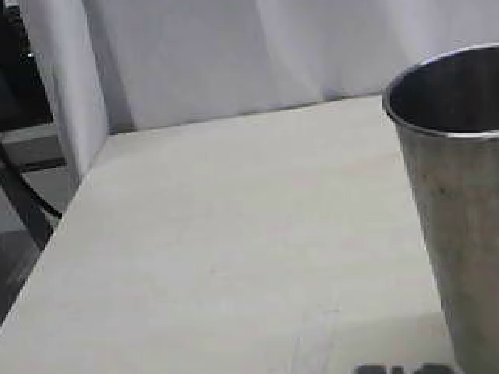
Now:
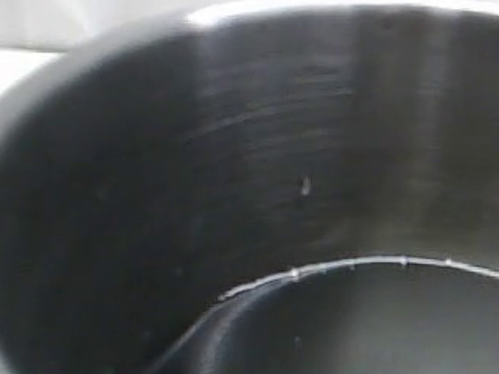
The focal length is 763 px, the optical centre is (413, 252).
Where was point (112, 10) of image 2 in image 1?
[326, 77]
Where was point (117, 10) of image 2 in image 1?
[329, 76]
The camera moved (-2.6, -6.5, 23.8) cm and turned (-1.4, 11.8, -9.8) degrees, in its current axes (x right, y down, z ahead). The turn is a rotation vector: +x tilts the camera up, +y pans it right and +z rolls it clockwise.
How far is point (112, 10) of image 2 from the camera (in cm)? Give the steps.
Same point in image 1: (326, 77)
Lens distortion: small
Corrected for the turn = (326, 77) rotated by (1.4, -11.8, 9.8) degrees = (195, 23)
Shift in x = 195 - 112 = 83 px
Pixels from centre = 195 - 413 = -218 px
Depth = (focal length · move right - pixels from centre · move ahead) / shift = (763 · (-2.6) - (-218) · 23.8) / 83 = (-1983.8 - (-5188.4)) / 83 = 3204.6 / 83 = 38.6 cm
